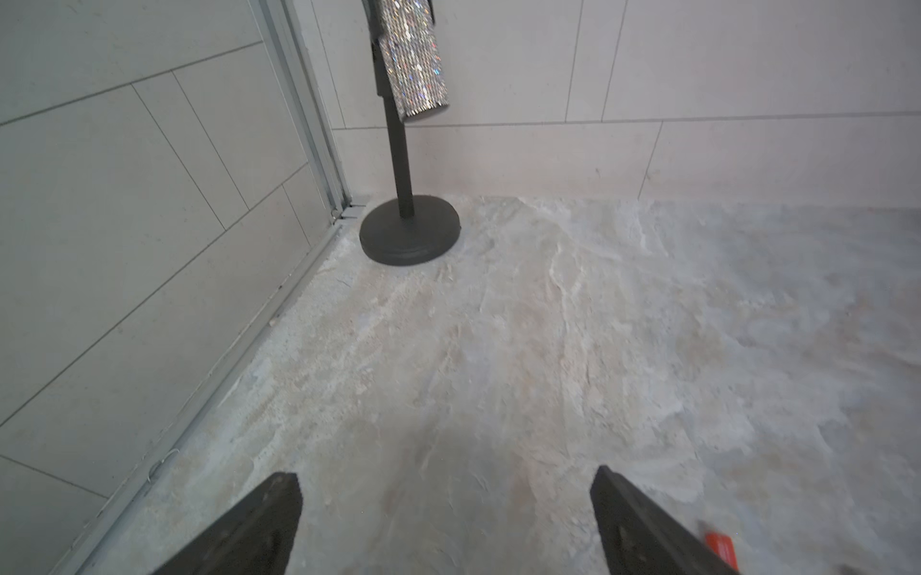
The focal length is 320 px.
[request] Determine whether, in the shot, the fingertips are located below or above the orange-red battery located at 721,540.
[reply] Above.
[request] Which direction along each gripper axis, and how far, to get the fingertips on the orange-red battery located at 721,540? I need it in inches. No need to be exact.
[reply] right 5; down 3; forward 1
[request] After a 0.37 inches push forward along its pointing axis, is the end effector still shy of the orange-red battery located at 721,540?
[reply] Yes.
